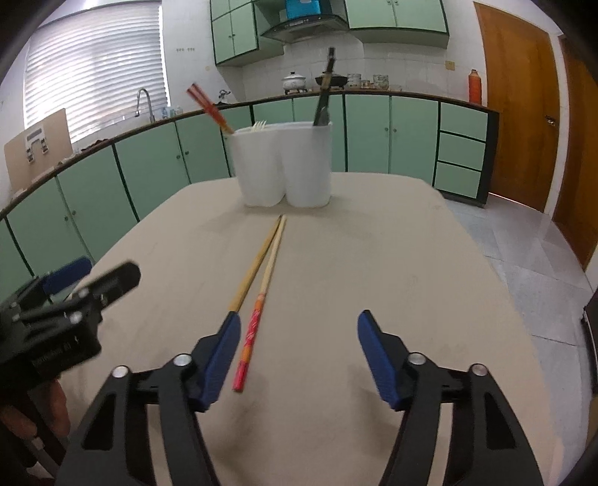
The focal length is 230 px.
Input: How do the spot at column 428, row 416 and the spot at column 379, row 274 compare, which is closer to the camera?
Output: The spot at column 428, row 416
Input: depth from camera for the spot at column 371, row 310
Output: About 175 mm
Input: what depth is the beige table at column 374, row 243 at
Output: About 248 mm
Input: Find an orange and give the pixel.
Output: Not in frame
